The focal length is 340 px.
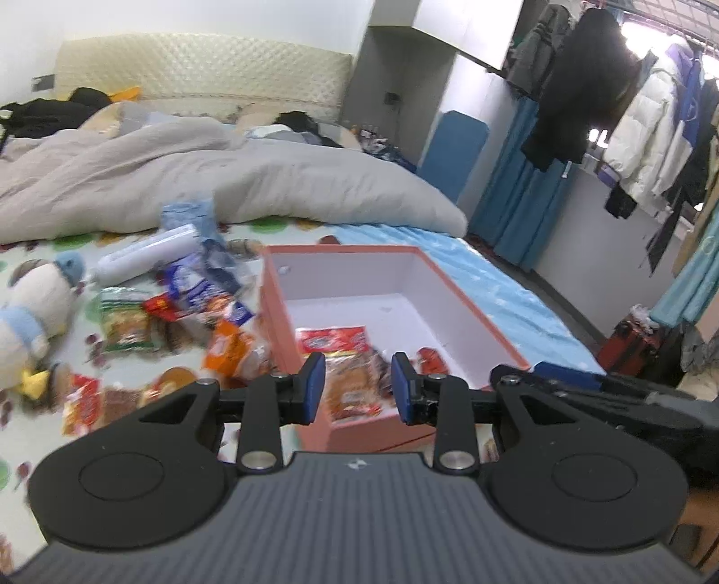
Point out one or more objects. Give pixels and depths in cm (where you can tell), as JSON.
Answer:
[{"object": "white roll", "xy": [148, 254], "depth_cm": 52.6}, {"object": "plush toy", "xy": [36, 301]}, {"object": "orange box", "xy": [473, 311], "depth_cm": 53.3}, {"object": "grey duvet", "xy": [202, 179], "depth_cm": 70.5}, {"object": "red suitcase", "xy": [629, 346], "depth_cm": 123.3}]

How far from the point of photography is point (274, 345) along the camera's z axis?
0.49 m

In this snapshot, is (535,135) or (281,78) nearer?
(535,135)

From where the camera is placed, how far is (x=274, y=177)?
0.81 m

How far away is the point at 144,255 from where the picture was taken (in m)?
0.52

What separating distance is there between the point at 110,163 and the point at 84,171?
0.233 feet

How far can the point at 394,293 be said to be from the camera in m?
0.71

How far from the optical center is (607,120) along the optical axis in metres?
1.05

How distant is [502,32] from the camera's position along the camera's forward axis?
60.86 inches

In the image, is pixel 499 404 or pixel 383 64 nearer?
pixel 499 404

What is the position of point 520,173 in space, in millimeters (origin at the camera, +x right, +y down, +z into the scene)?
(1176, -797, 2172)

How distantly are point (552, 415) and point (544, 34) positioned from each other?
5.680 feet

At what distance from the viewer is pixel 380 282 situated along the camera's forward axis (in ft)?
2.23

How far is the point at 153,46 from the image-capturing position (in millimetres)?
1210

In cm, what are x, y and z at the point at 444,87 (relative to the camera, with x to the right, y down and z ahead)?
(50.7, -115.7, 171.8)

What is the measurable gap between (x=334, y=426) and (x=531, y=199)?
7.623ft

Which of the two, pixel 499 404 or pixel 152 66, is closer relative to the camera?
pixel 499 404

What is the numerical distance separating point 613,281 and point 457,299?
6.355ft
